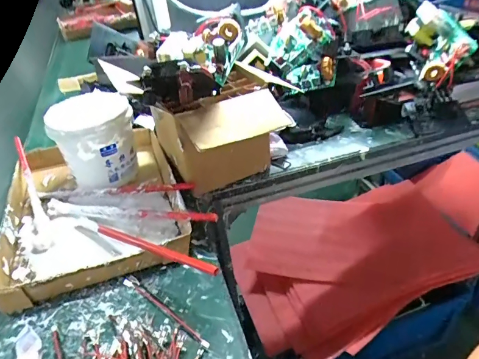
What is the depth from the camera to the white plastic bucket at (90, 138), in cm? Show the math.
Edge pixels: (96, 89), (96, 188)
Physical size across the view ~ 15.7 cm
Apparent size = 188 - 89 = 99 px
Focal length ~ 370 px
Distance = focal length * physical size / apparent size = 370 * 15.7 / 99 = 58.7 cm
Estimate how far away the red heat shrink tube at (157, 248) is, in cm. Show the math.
Edge pixels: (97, 228), (218, 272)
Physical size across the view ~ 15.2 cm
Apparent size = sqrt((218 - 97)**2 + (272 - 228)**2) = 129 px
Distance = focal length * physical size / apparent size = 370 * 15.2 / 129 = 43.6 cm
